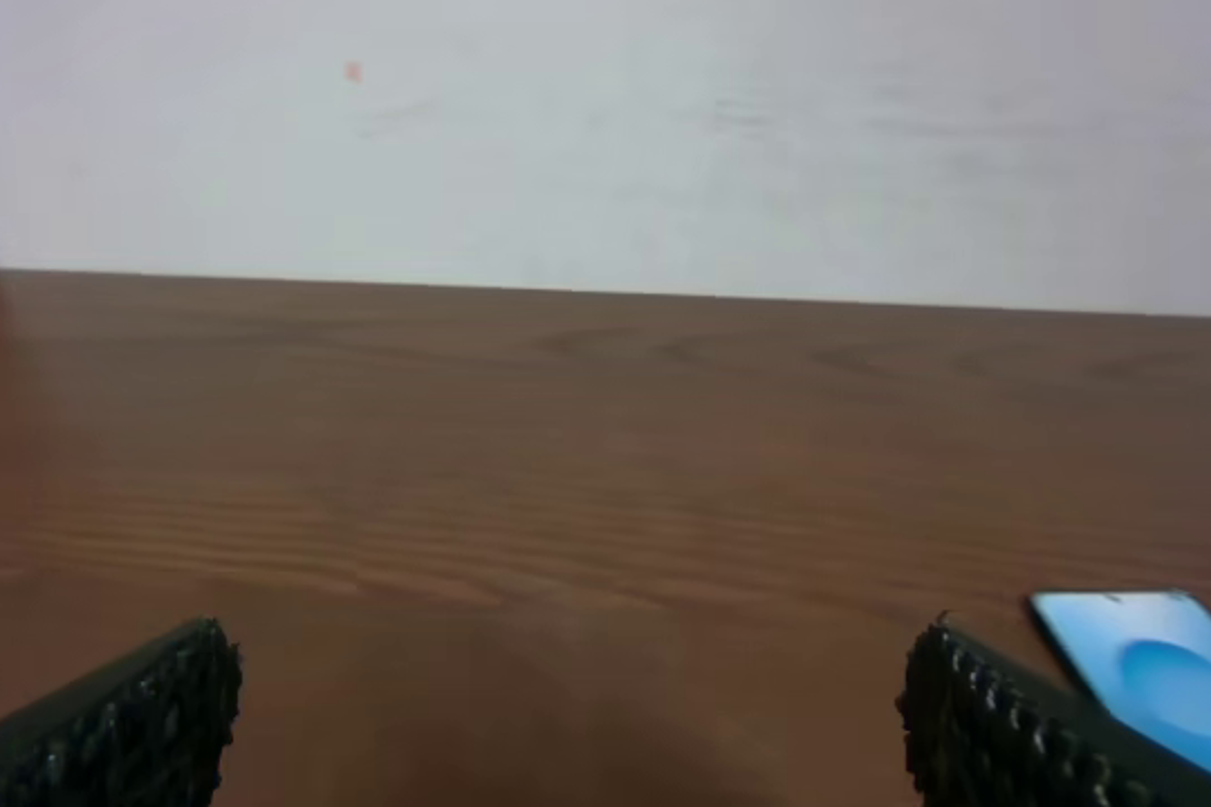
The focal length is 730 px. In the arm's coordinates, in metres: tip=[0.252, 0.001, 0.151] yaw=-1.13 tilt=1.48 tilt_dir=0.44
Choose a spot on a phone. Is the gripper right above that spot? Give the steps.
Phone: pixel (1162, 664)
Going straight down, the gripper lands: below the image
Gap right in the image: about 0.239 m
Gap up in the image: about 0.132 m
Image right, in the arm's axes = (cos(yaw), sin(yaw)) = (cos(-1.13), sin(-1.13)) = (0.427, -0.904)
Image up, in the arm's axes = (-sin(yaw), cos(yaw)) = (0.904, 0.427)
Move = gap right * image right + gap up * image up = 0.239 * (0.427, -0.904) + 0.132 * (0.904, 0.427) = (0.221, -0.160) m
Target = tip + move = (0.252, 0.001) + (0.221, -0.160) = (0.473, -0.159) m
Distance to move = sqrt(0.221^2 + (-0.160)^2) = 0.273 m
Lined up (within 0.02 m)? 0.273 >= 0.02, so no
